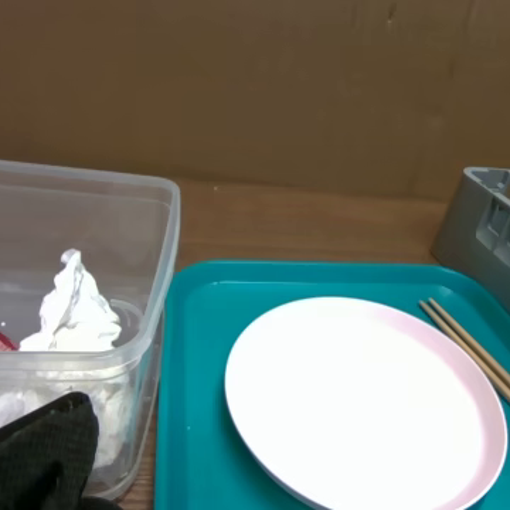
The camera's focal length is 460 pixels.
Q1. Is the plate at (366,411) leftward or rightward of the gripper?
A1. right

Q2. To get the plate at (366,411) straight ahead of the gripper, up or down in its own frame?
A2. down

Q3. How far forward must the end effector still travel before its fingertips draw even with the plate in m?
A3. 0.161

